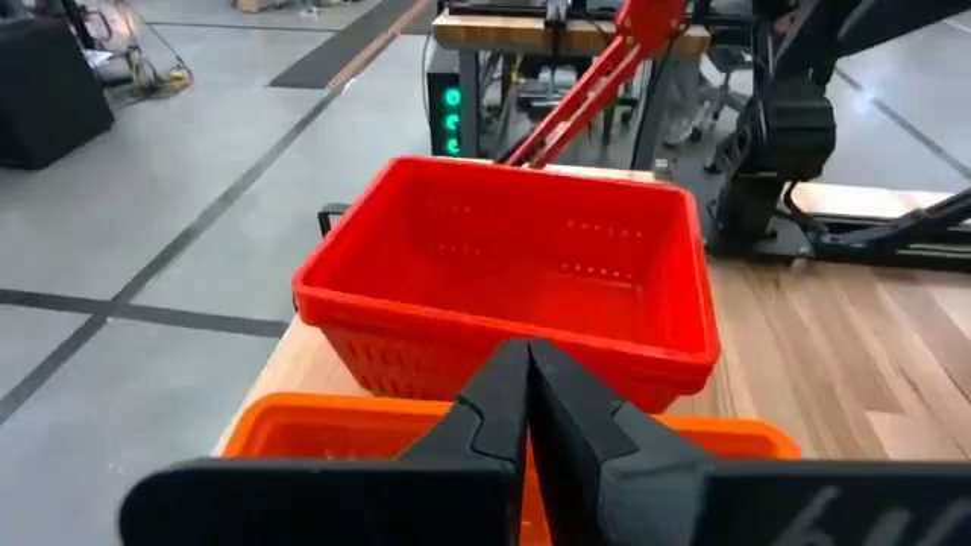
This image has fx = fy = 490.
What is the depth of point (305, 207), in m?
2.236
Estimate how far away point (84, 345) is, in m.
1.585
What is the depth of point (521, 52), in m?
1.475
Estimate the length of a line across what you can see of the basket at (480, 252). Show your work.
True span ≈ 15.6 cm
Edge pixels: (298, 271), (709, 294)
Span in the image = √((709 − 298)² + (294 − 271)²) = 412 px
